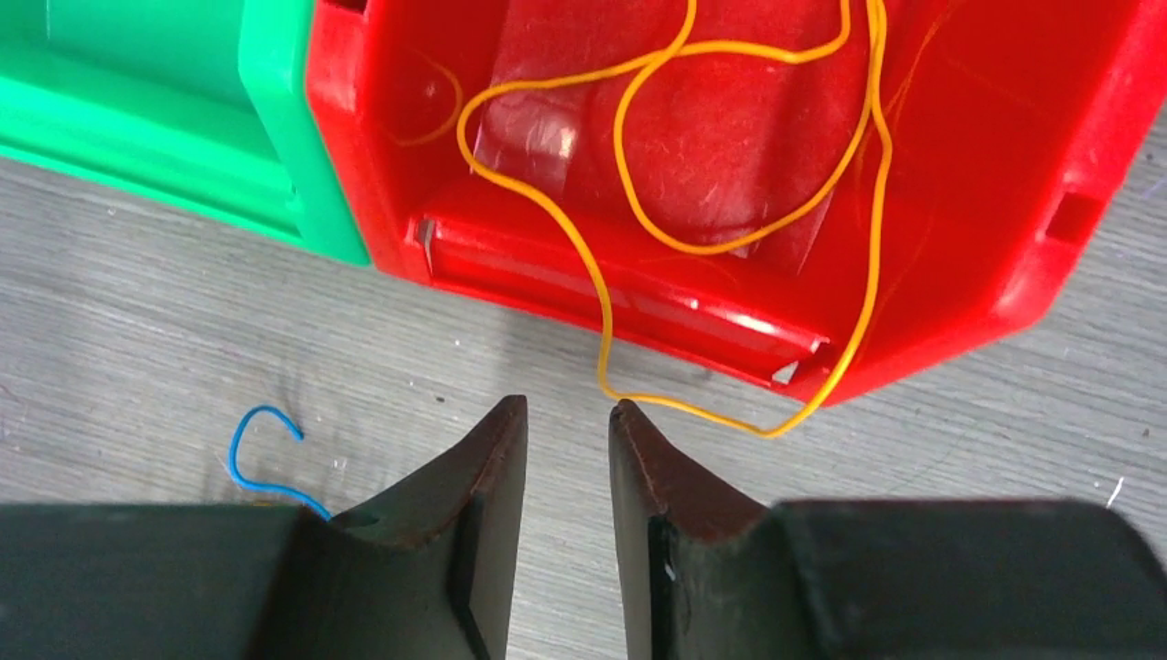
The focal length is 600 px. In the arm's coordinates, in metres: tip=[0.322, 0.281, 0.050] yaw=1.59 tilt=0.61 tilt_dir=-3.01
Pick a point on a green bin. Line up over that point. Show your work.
Green bin: at (156, 103)
Spot straight below the gripper: (575, 364)
Error right in the image: about -0.092 m
Error up in the image: about 0.073 m
Image right, in the arm's axes = (cos(yaw), sin(yaw)) = (cos(1.59), sin(1.59)) = (-0.019, 1.000)
Image up, in the arm's axes = (-sin(yaw), cos(yaw)) = (-1.000, -0.019)
Move = error right * image right + error up * image up = -0.092 * (-0.019, 1.000) + 0.073 * (-1.000, -0.019) = (-0.071, -0.093) m
Goal = tip + move = (0.322, 0.281) + (-0.071, -0.093) = (0.251, 0.188) m
Distance to move = sqrt((-0.071)^2 + (-0.093)^2) = 0.117 m
Lined up to begin with (within 0.02 m)? 0.117 >= 0.02, so no
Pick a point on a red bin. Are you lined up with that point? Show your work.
Red bin: at (1027, 79)
Spot straight below the gripper: (575, 364)
Error right in the image: about 0.080 m
Error up in the image: about 0.071 m
Image right, in the arm's axes = (cos(yaw), sin(yaw)) = (cos(1.59), sin(1.59)) = (-0.019, 1.000)
Image up, in the arm's axes = (-sin(yaw), cos(yaw)) = (-1.000, -0.019)
Move = error right * image right + error up * image up = 0.080 * (-0.019, 1.000) + 0.071 * (-1.000, -0.019) = (-0.073, 0.079) m
Goal = tip + move = (0.322, 0.281) + (-0.073, 0.079) = (0.249, 0.360) m
Distance to move = sqrt((-0.073)^2 + 0.079^2) = 0.108 m
Lined up (within 0.02 m)? 0.108 >= 0.02, so no
